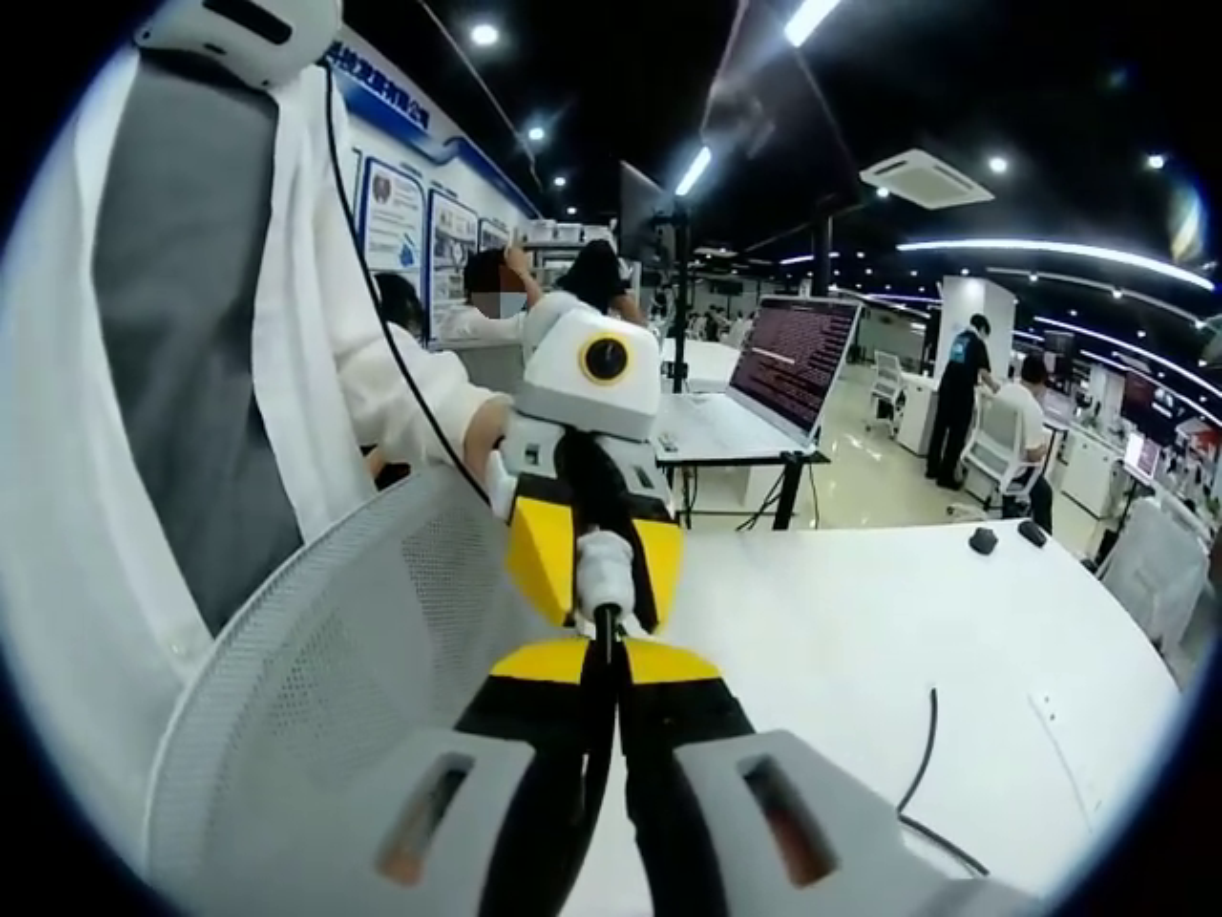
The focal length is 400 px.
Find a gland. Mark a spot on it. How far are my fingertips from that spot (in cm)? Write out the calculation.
Where the fingertips would meet: pixel (622, 647), depth ~ 12.5 cm
Gland: pixel (606, 562), depth ~ 13.4 cm
Forward = object depth - fingertip depth = 13.4 - 12.5 = 0.9 cm
Right of the fingertips ~ -0.6 cm
Down from the fingertips ~ -2.8 cm
Straight-line distance = sqrt(forward**2 + right**2 + down**2) = sqrt(0.9**2 + (-0.6)**2 + (-2.8)**2) = 3.0 cm
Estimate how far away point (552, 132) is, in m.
2.955
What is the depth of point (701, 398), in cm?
83.3
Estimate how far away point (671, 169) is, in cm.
349.3
